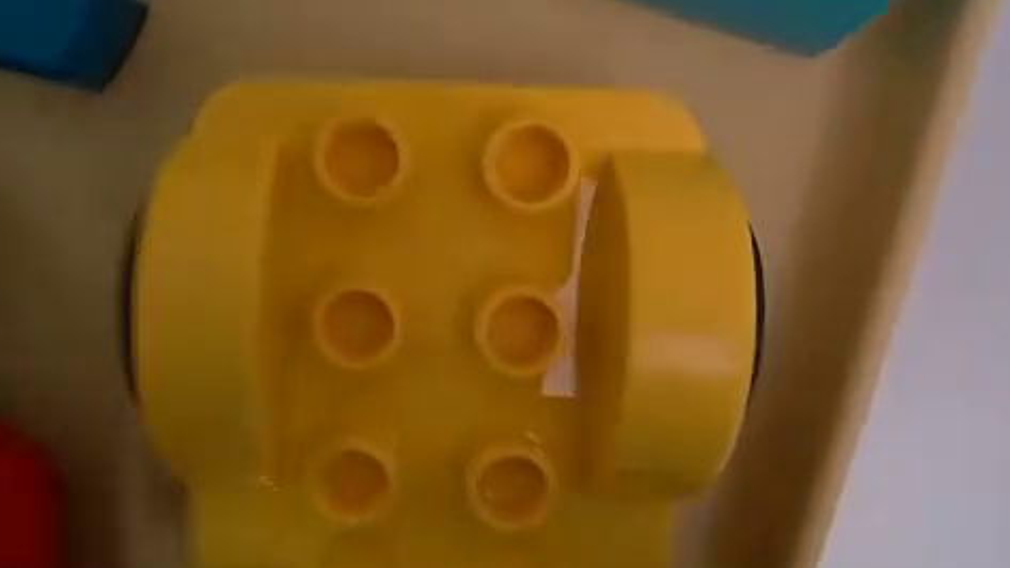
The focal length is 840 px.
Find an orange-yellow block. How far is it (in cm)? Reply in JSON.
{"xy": [445, 317], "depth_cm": 8.0}
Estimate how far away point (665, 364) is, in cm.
7.1
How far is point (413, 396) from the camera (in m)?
0.081
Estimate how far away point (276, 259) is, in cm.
7.8
